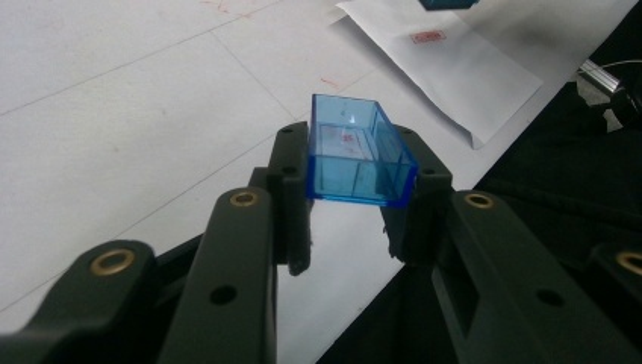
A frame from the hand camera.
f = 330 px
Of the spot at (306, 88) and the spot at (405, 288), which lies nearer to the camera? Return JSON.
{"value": "spot at (405, 288)"}

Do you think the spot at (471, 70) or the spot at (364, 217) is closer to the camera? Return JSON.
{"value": "spot at (364, 217)"}

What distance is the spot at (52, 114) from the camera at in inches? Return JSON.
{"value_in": 7.0}

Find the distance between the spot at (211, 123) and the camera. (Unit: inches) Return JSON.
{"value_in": 7.7}

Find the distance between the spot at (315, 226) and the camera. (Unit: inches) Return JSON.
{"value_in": 7.2}

